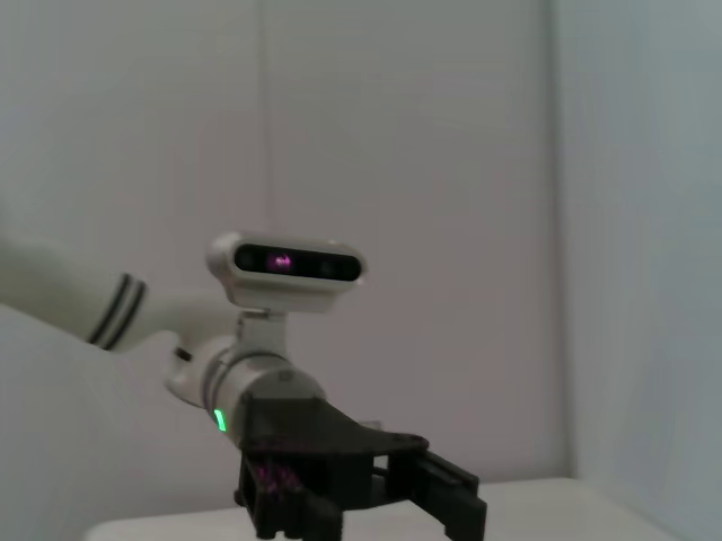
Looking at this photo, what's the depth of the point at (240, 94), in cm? 77 centimetres
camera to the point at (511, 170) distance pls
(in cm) 86 centimetres
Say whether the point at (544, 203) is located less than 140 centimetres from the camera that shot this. Yes
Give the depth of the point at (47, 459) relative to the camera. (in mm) 751 millimetres
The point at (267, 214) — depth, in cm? 79 centimetres
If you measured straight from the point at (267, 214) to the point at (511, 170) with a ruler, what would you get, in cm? 31 centimetres
